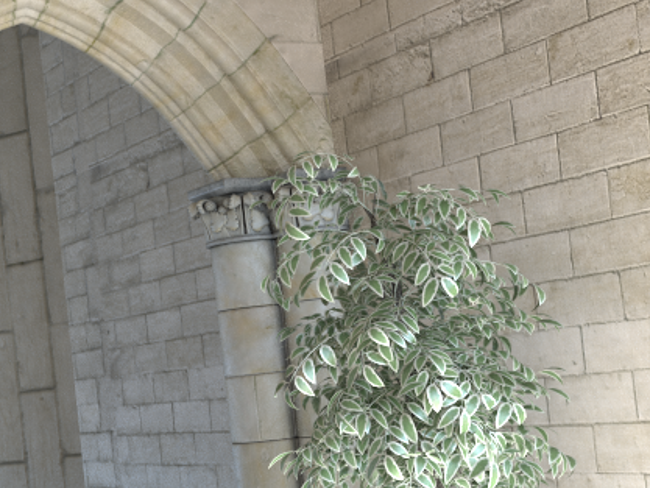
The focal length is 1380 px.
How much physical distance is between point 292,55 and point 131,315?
6.34 feet

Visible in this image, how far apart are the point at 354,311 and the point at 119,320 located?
2.94 meters

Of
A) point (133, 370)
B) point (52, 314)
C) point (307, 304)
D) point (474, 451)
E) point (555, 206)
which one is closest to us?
point (474, 451)

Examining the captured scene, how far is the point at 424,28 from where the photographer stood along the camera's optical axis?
14.6 ft

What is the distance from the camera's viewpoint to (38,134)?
23.2 ft

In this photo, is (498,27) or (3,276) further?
(3,276)

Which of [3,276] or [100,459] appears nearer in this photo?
[100,459]

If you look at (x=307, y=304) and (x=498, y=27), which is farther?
(x=307, y=304)

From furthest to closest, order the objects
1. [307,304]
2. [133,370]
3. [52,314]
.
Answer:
1. [52,314]
2. [133,370]
3. [307,304]

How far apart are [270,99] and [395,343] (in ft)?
5.32

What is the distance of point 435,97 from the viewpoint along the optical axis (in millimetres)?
4416

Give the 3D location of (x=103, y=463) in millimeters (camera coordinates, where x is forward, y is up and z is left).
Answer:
(6667, -1077, 1083)

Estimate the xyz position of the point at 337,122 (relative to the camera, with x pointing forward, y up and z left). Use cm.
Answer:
(487, 42, -4)

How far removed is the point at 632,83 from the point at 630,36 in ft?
0.40

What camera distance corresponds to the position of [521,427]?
3695 millimetres

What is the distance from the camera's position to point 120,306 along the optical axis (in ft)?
21.0

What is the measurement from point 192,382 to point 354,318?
91.8 inches

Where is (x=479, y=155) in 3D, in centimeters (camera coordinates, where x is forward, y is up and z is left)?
(426, 27, -46)

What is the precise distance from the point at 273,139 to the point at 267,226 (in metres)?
0.31

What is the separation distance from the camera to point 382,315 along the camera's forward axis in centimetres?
337

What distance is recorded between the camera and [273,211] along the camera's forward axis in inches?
189

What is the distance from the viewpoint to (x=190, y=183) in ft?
19.0

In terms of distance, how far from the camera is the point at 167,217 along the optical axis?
5.97 meters
